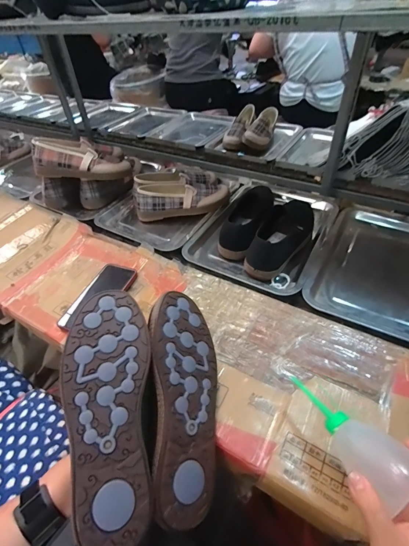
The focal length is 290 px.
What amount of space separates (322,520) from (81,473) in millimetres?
277

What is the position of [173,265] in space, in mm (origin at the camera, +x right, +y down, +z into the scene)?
(-68, -16, 630)

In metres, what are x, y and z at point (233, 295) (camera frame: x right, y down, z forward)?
(0.057, 0.045, 0.560)

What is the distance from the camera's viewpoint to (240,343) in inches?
19.05

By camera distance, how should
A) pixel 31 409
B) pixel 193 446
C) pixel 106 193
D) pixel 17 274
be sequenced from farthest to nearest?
pixel 106 193, pixel 17 274, pixel 31 409, pixel 193 446

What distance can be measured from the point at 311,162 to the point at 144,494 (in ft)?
3.35

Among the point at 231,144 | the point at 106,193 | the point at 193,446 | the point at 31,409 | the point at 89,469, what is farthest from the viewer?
the point at 231,144

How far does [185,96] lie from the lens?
2.08 m

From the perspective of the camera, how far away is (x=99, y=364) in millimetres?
342

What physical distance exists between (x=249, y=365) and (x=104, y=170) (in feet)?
2.09

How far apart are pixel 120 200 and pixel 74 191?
0.497ft

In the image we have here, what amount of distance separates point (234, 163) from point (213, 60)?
134.6 centimetres

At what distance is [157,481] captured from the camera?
12.36 inches

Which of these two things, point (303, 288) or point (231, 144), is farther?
point (231, 144)

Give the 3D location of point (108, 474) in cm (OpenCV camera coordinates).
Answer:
(-10.0, 20.8, 29.9)

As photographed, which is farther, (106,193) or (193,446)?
(106,193)

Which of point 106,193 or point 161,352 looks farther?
point 106,193

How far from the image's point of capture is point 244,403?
41.5 cm

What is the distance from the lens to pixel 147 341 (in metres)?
0.37

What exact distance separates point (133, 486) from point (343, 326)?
0.39 meters

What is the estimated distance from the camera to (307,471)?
0.35 m

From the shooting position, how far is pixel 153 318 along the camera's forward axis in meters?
0.40

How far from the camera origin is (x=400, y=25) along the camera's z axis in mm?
376
